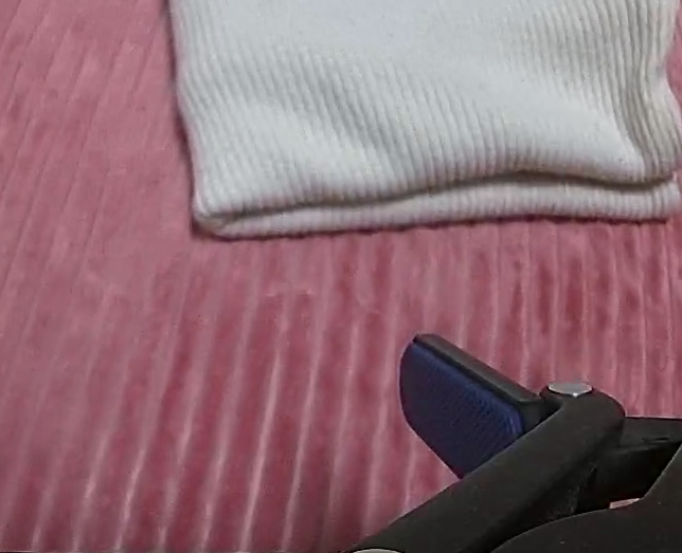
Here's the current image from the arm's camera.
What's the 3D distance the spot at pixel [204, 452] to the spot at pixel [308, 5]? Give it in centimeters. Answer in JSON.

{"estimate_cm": 15.9}

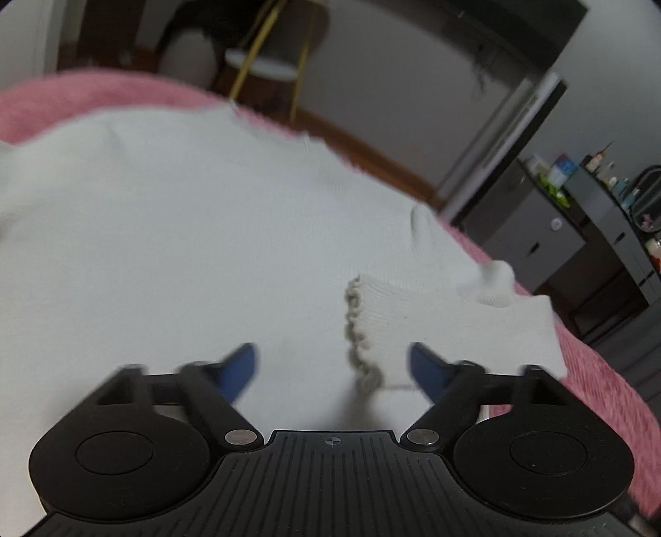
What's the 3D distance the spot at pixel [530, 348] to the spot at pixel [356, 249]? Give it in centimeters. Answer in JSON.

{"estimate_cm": 21.7}

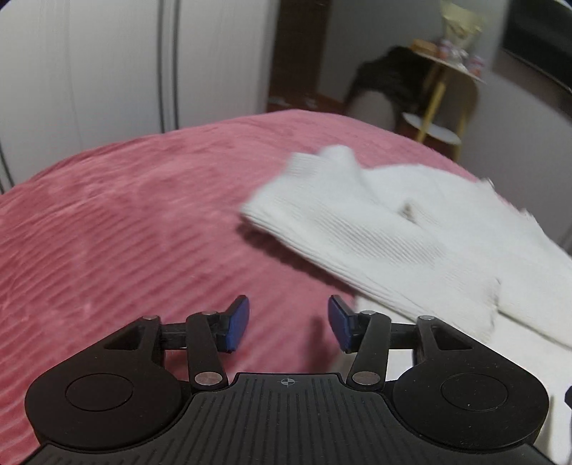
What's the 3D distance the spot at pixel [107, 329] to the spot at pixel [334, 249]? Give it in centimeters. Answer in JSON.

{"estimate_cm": 18.8}

